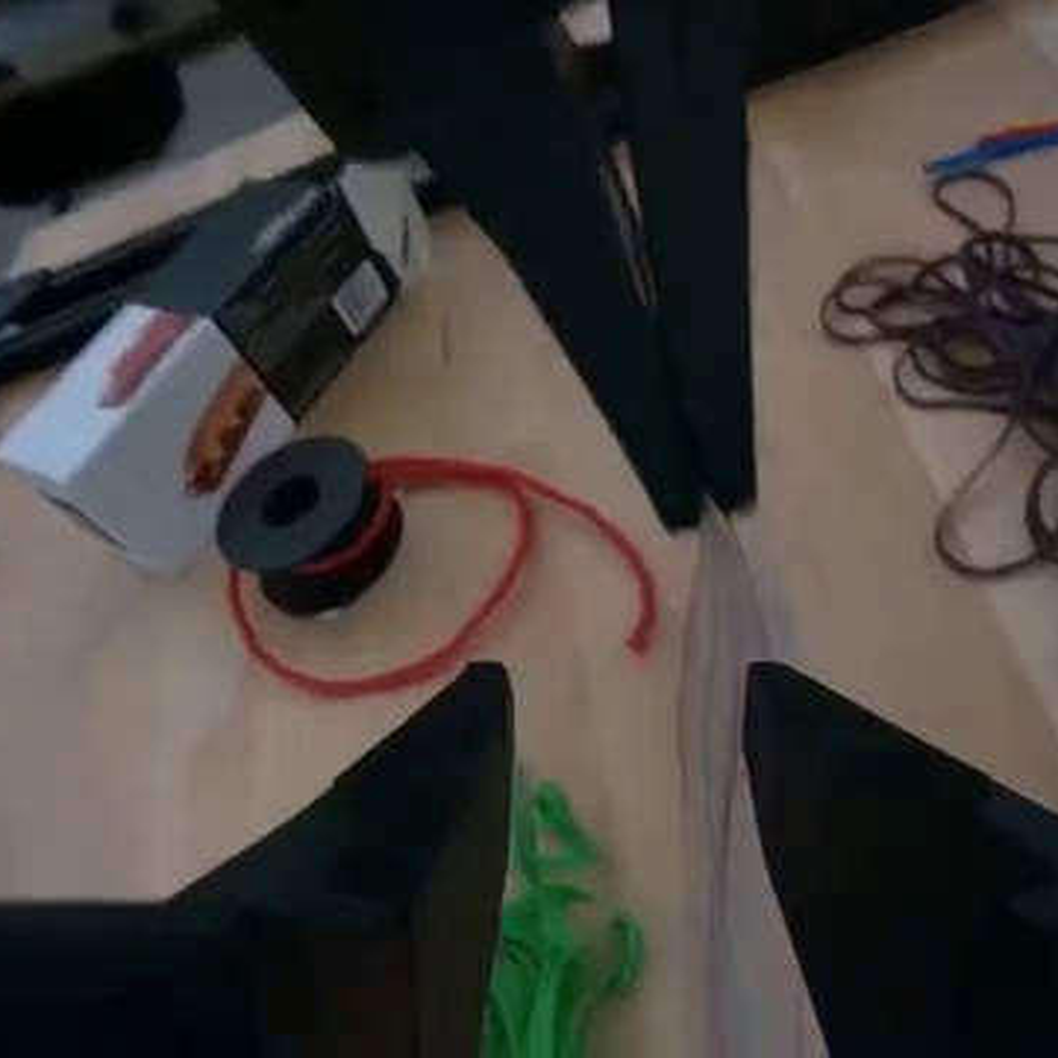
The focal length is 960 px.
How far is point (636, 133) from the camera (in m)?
0.093
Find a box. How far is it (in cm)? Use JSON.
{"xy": [192, 380], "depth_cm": 39.8}
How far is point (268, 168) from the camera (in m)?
0.621
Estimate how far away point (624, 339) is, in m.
0.095
